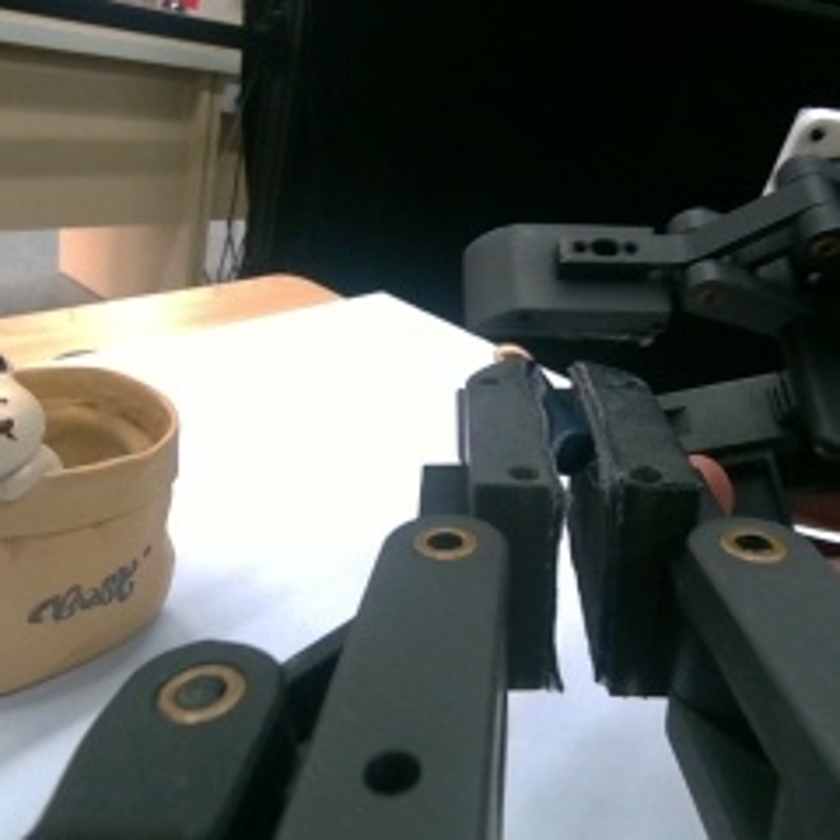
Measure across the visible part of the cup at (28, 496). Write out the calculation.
Real span ≈ 10.0 cm
Opposite edges: (28, 369), (28, 684)
Span in the image = 684 - 369 = 315 px
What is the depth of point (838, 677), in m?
0.06
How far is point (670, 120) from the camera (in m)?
1.13
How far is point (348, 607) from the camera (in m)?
0.30
